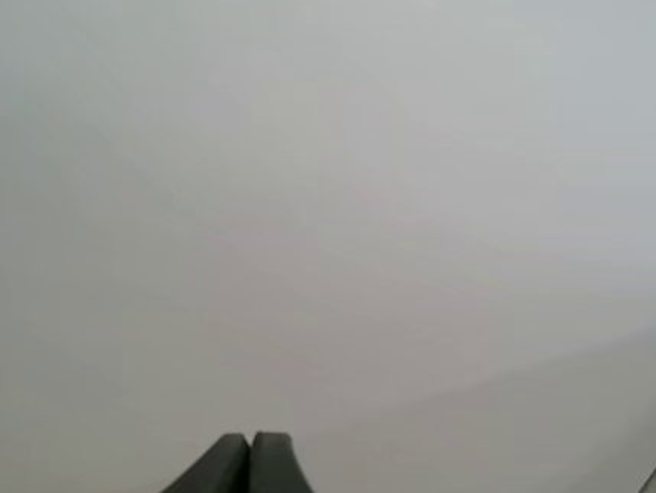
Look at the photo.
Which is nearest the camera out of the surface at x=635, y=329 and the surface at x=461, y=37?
the surface at x=461, y=37
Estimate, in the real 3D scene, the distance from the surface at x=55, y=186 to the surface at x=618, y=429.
47.2 centimetres
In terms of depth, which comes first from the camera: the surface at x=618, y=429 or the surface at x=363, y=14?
the surface at x=363, y=14
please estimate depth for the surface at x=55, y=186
35.7 centimetres
